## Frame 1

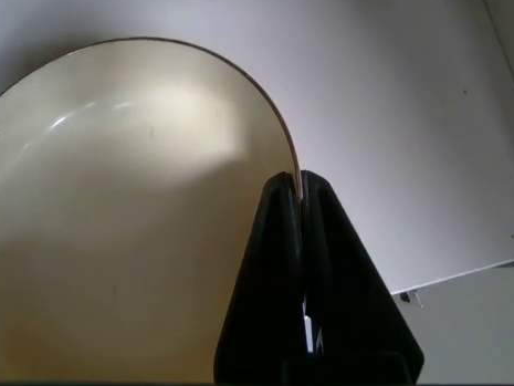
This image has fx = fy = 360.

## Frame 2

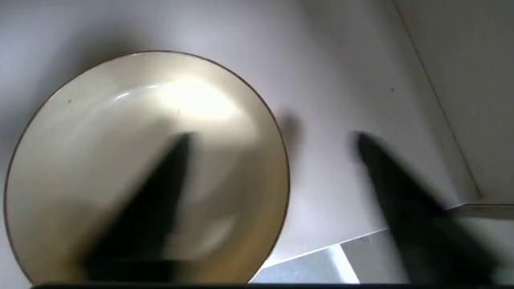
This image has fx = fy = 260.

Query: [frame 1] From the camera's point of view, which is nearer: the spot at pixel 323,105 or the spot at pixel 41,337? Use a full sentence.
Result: Out of the spot at pixel 323,105 and the spot at pixel 41,337, closest to the camera is the spot at pixel 41,337.
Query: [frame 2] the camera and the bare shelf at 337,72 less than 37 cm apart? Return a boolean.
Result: True
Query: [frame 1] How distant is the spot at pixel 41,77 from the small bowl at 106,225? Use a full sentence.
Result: A string stretched from the small bowl at 106,225 to the spot at pixel 41,77 would measure 6.4 cm.
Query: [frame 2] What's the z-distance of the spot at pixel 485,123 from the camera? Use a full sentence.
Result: The distance between the lens and the spot at pixel 485,123 is 15.4 cm.
